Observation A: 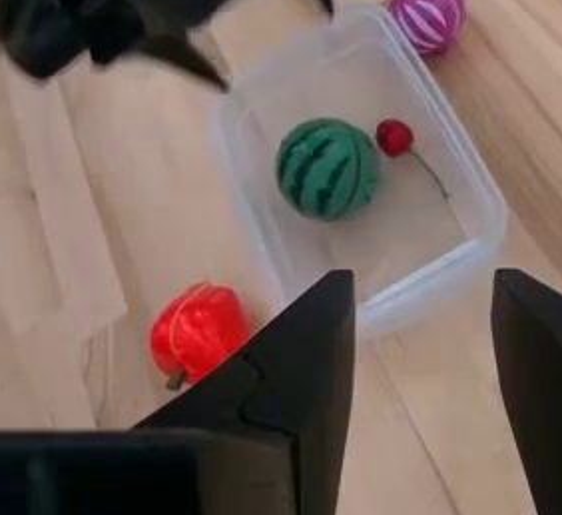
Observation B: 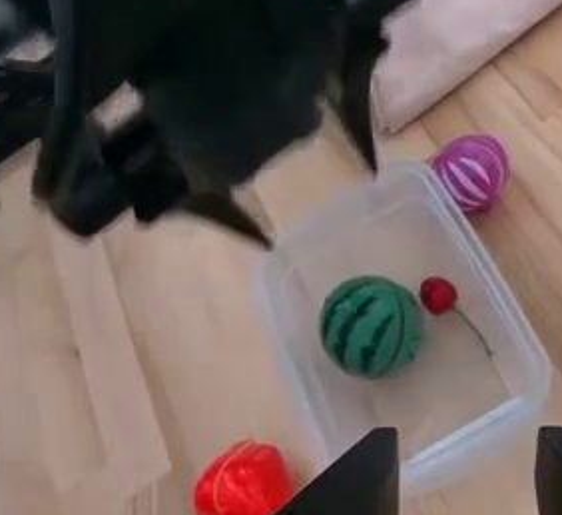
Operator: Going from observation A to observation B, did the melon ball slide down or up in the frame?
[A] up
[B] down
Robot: B
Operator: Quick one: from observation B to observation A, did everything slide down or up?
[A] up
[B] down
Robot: A
